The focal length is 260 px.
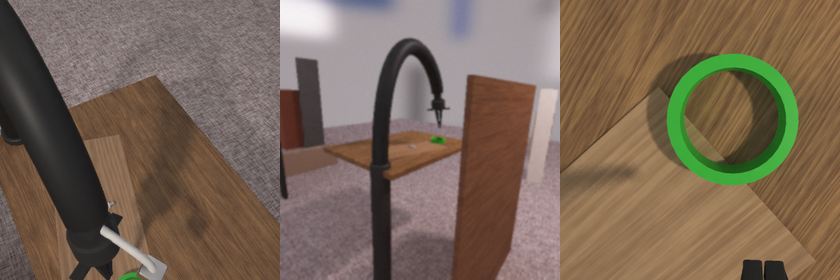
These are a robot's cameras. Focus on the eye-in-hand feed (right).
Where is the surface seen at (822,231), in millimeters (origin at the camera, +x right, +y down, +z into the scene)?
(112, 84, 220)

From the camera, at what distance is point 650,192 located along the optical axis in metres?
0.221

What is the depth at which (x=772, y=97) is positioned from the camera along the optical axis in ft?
0.663

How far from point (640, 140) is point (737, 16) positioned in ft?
0.401

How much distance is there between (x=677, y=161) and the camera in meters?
0.214

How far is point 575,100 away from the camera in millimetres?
214

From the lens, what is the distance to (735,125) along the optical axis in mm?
208

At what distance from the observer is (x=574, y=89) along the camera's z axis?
0.696 ft

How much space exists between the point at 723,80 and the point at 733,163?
0.068 m

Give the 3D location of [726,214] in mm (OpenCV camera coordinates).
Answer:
(24, 65, 220)

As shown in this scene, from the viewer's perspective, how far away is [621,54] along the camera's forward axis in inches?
8.06

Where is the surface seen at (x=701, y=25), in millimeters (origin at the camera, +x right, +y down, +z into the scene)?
(2, -87, 197)

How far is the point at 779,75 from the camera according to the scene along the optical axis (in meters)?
0.173

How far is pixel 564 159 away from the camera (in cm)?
22.3
